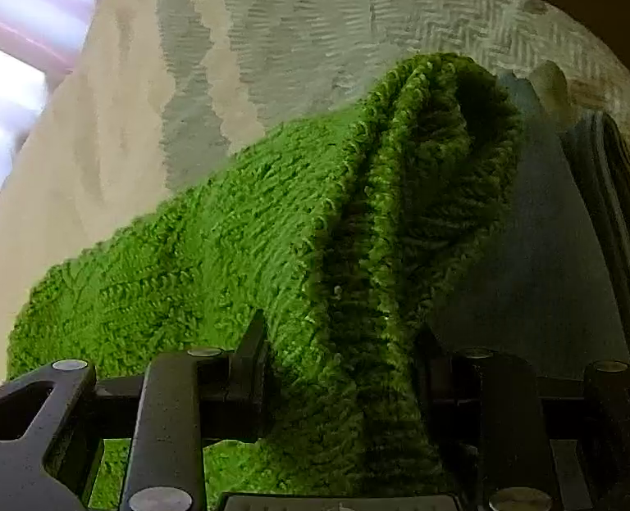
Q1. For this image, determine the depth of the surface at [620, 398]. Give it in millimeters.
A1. 79 millimeters.

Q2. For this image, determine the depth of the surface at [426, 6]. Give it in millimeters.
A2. 409 millimeters.

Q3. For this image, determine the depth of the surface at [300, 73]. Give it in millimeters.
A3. 470 millimeters.

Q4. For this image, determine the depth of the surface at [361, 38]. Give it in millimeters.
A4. 439 millimeters.

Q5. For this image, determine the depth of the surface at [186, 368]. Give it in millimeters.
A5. 94 millimeters.

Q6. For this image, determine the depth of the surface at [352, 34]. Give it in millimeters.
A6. 447 millimeters.

